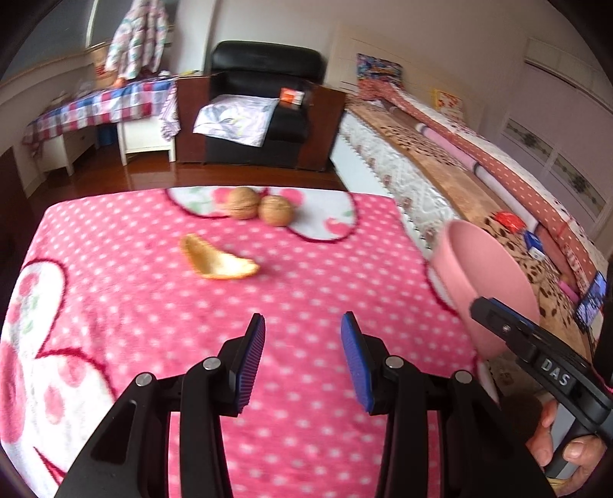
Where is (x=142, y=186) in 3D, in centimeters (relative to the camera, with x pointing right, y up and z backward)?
(-89.3, 40.4, -103.0)

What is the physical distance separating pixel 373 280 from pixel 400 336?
0.216 feet

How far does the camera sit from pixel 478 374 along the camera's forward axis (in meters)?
0.171

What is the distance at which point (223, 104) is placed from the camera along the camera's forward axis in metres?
0.993

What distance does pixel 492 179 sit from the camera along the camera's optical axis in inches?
23.48

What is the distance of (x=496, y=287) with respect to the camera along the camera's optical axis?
33.4 cm

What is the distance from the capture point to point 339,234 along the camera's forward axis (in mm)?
273

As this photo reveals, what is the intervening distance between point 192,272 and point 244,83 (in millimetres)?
1575

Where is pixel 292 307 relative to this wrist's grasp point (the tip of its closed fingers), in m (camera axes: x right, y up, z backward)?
(-0.010, -0.005, -0.067)

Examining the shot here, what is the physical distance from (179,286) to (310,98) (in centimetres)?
129.1

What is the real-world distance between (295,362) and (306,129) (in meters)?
1.268

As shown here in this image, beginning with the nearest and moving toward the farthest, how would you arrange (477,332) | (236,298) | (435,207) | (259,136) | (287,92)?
(236,298) → (477,332) → (435,207) → (259,136) → (287,92)

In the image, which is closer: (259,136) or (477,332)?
(477,332)

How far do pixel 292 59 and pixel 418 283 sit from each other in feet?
5.706

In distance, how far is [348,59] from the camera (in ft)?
4.133

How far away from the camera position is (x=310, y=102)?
3.487ft

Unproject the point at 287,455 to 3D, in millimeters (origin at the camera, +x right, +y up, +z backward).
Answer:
(-12, -129, -116)

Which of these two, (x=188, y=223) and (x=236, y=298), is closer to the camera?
(x=236, y=298)

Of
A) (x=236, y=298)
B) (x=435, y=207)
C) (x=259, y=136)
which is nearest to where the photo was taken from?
(x=236, y=298)

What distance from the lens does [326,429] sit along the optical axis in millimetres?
134

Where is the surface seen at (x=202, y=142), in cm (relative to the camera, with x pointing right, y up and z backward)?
(-56.9, 65.4, -111.0)

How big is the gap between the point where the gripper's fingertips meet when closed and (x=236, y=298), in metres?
0.082

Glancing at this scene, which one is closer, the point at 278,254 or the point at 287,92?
the point at 278,254

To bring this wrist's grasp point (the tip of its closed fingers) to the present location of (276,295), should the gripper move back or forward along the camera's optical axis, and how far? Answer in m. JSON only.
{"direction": "forward", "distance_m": 0.071}

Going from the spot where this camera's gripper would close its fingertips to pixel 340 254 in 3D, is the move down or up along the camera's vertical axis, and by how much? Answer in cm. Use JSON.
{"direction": "up", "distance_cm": 4.0}

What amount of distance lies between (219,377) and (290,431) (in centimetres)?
9.7

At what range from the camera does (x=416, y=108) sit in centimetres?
93.8
